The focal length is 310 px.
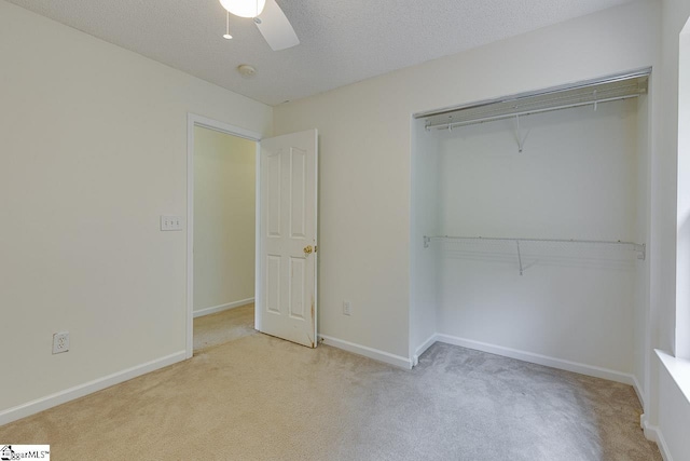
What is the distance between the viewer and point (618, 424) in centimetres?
179

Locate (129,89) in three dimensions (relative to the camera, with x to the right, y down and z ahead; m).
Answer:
(-1.63, -1.07, 2.32)

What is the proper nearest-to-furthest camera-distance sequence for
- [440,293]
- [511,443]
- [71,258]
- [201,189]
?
[511,443]
[71,258]
[440,293]
[201,189]

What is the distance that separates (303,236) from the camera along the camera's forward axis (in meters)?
3.00

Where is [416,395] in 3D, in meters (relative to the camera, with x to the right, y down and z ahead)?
(0.49, 1.13, 2.11)

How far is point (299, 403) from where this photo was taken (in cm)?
201

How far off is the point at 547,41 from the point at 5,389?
3.96 metres

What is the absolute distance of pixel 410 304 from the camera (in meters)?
2.54

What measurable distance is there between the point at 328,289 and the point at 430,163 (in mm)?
1578

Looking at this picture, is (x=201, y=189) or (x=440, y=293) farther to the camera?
(x=201, y=189)

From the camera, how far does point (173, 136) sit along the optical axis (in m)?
2.58

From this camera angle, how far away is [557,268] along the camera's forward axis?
2.53 m

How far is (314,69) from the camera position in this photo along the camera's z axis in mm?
2586

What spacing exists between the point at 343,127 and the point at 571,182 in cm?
197

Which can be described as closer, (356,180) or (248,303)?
(356,180)

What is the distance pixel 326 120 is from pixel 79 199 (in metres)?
2.06

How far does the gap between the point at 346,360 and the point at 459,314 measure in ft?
3.93

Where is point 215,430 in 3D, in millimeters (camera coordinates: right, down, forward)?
(-739, 1134, 1746)

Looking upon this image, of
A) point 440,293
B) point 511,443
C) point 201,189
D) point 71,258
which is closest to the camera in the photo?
point 511,443

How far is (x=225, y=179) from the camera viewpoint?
4.28m

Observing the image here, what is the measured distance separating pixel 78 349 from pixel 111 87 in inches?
72.8

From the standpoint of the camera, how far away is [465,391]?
2.17 meters

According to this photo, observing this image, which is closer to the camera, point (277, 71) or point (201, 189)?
point (277, 71)
